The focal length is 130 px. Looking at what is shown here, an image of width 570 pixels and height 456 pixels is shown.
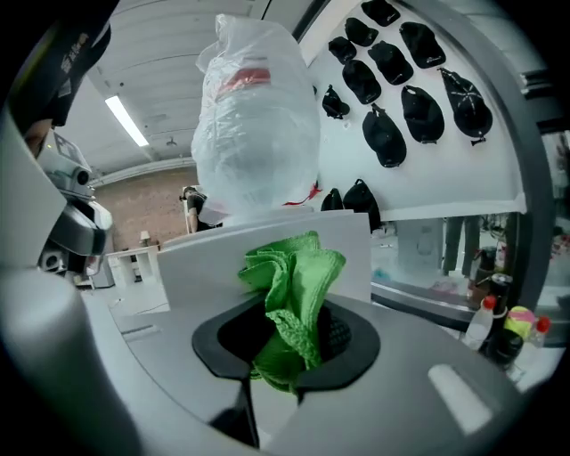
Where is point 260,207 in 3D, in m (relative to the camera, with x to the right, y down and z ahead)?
(-0.042, -0.027, 0.214)

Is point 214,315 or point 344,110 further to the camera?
point 344,110

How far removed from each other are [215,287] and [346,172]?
753 millimetres

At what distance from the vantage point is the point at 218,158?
0.165 metres

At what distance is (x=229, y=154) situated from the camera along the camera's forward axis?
0.521 feet

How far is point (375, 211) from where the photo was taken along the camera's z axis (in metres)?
0.523

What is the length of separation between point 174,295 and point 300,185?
0.217 meters

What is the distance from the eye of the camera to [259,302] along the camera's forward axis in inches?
3.13

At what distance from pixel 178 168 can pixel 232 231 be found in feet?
12.223

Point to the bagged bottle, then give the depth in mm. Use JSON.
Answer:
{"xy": [257, 125], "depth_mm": 153}

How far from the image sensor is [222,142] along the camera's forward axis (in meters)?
0.156

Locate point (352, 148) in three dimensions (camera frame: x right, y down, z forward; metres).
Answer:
(0.336, -0.388, 0.594)

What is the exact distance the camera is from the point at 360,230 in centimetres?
18.5

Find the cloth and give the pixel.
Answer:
[296, 290]

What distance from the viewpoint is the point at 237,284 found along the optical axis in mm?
110

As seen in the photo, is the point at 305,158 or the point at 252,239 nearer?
the point at 252,239

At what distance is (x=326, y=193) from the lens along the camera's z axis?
0.833 m

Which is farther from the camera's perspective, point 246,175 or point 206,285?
point 246,175

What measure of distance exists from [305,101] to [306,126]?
4.9cm
